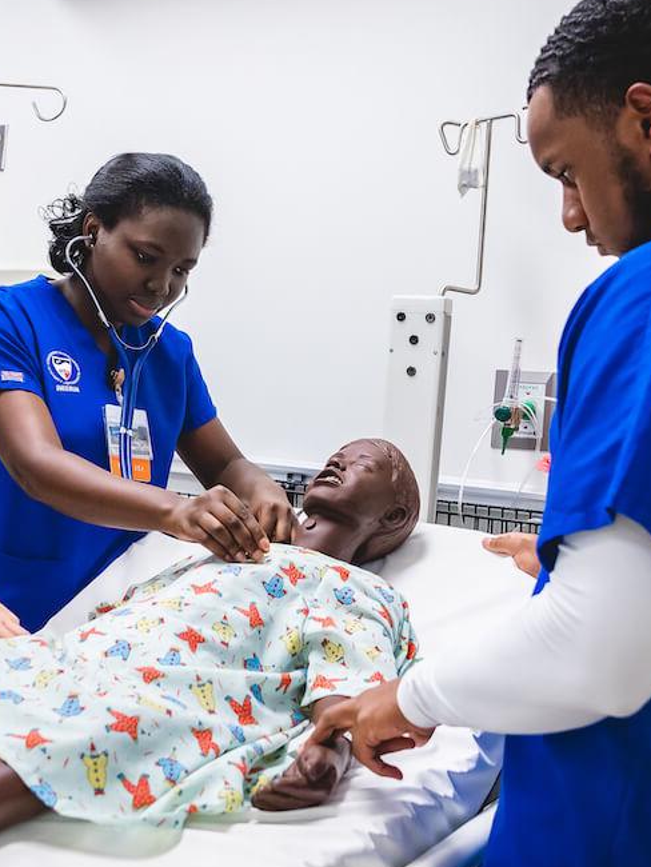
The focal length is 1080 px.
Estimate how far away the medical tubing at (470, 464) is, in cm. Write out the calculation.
Edge pixels: (493, 410), (457, 501)
Physical size ≈ 23.9 cm
Size in pixels = √((493 - 457)² + (501 - 410)²) = 98 px
Depth = focal length · physical size / size in pixels = 1080 · 23.9 / 98 = 263.4 cm
